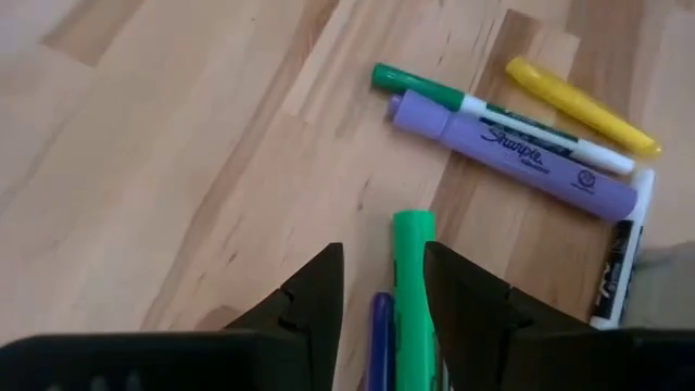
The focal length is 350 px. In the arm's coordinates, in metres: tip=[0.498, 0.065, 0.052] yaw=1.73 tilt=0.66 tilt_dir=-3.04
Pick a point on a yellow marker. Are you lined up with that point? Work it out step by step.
Yellow marker: at (581, 105)
Where the gripper would land if lowered vertically: (374, 271)
Gap right in the picture ≈ 0.102 m
Gap up in the picture ≈ 0.078 m
Picture right, in the arm's axes = (cos(yaw), sin(yaw)) = (cos(1.73), sin(1.73)) = (-0.159, 0.987)
Picture up, in the arm's axes = (-sin(yaw), cos(yaw)) = (-0.987, -0.159)
Move = gap right · picture right + gap up · picture up = 0.102 · (-0.159, 0.987) + 0.078 · (-0.987, -0.159) = (-0.093, 0.088) m
Target = tip + move = (0.498, 0.065) + (-0.093, 0.088) = (0.405, 0.153) m
Length of the move = √((-0.093)² + 0.088²) = 0.128 m
Lined up (within 0.02 m)? 0.128 ≥ 0.02, so no
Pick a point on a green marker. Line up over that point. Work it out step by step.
Green marker: at (413, 293)
Where the gripper would land if lowered vertically: (374, 271)
Gap right in the picture ≈ 0.014 m
Gap up in the picture ≈ -0.010 m
Picture right, in the arm's axes = (cos(yaw), sin(yaw)) = (cos(1.73), sin(1.73)) = (-0.159, 0.987)
Picture up, in the arm's axes = (-sin(yaw), cos(yaw)) = (-0.987, -0.159)
Move = gap right · picture right + gap up · picture up = 0.014 · (-0.159, 0.987) + (-0.010) · (-0.987, -0.159) = (0.008, 0.015) m
Target = tip + move = (0.498, 0.065) + (0.008, 0.015) = (0.506, 0.080) m
Length of the move = √(0.008² + 0.015²) = 0.017 m
Already lined up (within 0.02 m)? 0.017 < 0.02, so yes
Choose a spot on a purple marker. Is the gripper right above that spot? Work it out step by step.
Purple marker: at (510, 154)
Where the gripper would land if lowered vertically: (374, 271)
Gap right in the picture ≈ 0.061 m
Gap up in the picture ≈ 0.050 m
Picture right, in the arm's axes = (cos(yaw), sin(yaw)) = (cos(1.73), sin(1.73)) = (-0.159, 0.987)
Picture up, in the arm's axes = (-sin(yaw), cos(yaw)) = (-0.987, -0.159)
Move = gap right · picture right + gap up · picture up = 0.061 · (-0.159, 0.987) + 0.050 · (-0.987, -0.159) = (-0.059, 0.052) m
Target = tip + move = (0.498, 0.065) + (-0.059, 0.052) = (0.439, 0.117) m
Length of the move = √((-0.059)² + 0.052²) = 0.079 m
Lined up (within 0.02 m)? 0.079 ≥ 0.02, so no
